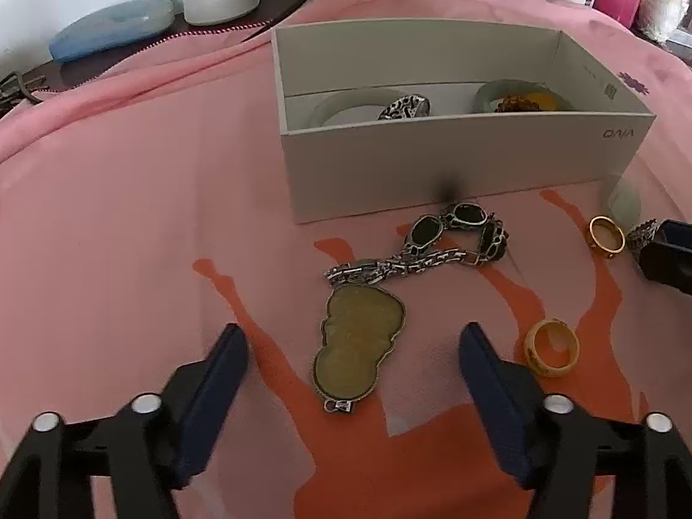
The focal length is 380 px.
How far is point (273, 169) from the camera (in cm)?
17.1
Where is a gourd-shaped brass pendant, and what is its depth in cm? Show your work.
Location: (364, 318)
Opposite edges: (322, 341), (384, 358)
Size in the image = sqrt((384 - 322)^2 + (358 - 341)^2) = 64 px
True size ≈ 2.1 cm
Distance from the camera = focal length * true size / size in the image = 380 * 2.1 / 64 = 12.5 cm
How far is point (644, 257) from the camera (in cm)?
13.2
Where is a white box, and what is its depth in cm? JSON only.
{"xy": [344, 169], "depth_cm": 13.3}
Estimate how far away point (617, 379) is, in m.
0.112
